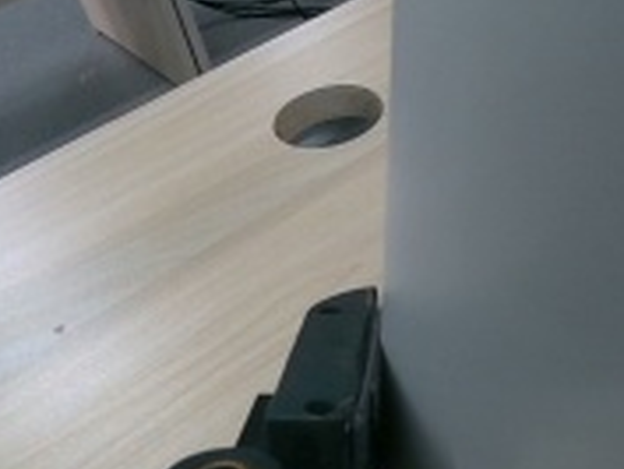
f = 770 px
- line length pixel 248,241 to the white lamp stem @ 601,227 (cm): 24.5
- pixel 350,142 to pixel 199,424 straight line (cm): 14.6
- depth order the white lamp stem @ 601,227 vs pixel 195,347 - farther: pixel 195,347
